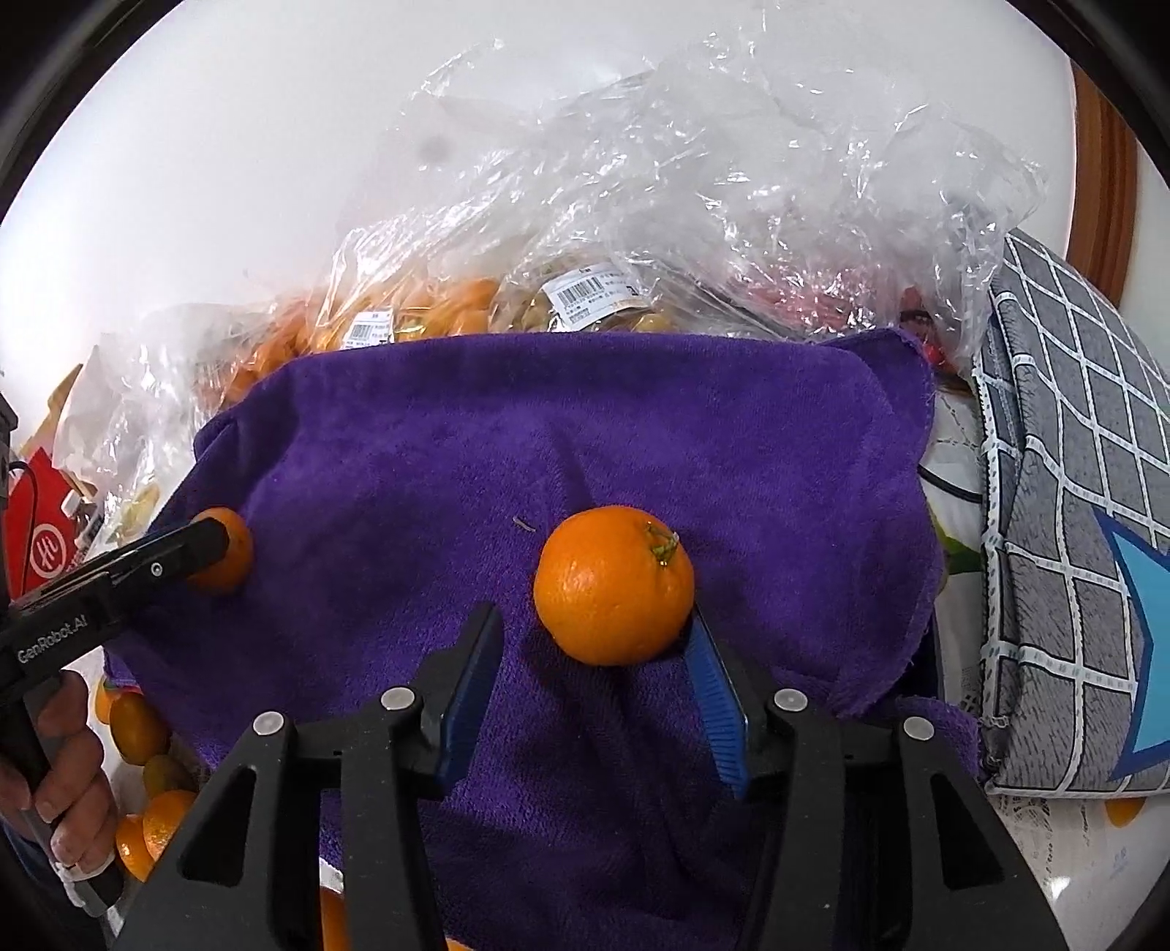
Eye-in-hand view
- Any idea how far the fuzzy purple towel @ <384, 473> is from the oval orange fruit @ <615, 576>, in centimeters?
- 14.1 cm
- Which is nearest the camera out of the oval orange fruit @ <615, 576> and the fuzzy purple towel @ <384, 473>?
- the oval orange fruit
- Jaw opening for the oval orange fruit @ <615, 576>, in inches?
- 1.6 in
